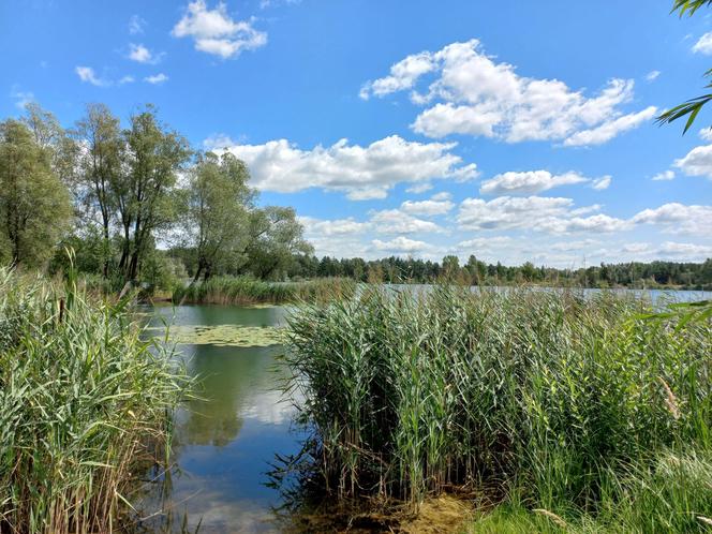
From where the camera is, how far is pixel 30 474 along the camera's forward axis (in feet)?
12.2

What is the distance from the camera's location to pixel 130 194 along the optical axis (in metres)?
32.5

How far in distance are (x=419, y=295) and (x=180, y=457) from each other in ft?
14.0

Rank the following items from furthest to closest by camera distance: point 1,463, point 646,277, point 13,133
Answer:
point 13,133 → point 646,277 → point 1,463

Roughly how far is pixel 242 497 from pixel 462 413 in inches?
114

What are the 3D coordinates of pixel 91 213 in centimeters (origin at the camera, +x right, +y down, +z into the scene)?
(-2000, -402, 3253)

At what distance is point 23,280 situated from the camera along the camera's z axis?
6.38 meters

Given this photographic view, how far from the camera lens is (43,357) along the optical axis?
13.2 ft

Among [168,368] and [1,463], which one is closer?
[1,463]

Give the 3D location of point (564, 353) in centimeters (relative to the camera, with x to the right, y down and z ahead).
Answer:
(246, 102, 508)

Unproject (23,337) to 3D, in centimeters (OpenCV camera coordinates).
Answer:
(-340, 72, 439)

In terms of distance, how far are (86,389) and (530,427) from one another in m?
4.27

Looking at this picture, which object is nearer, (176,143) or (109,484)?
(109,484)

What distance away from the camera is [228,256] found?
37.4 meters

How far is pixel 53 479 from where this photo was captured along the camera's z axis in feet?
11.6

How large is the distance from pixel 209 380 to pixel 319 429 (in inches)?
213

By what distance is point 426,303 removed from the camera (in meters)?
6.18

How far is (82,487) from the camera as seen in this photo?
3.88 metres

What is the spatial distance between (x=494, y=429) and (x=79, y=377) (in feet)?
14.4

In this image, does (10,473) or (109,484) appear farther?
(109,484)

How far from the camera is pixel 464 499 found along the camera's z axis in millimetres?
4902

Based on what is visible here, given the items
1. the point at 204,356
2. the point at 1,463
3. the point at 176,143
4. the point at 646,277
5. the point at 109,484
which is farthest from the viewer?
the point at 176,143

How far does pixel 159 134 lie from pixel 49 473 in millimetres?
33608
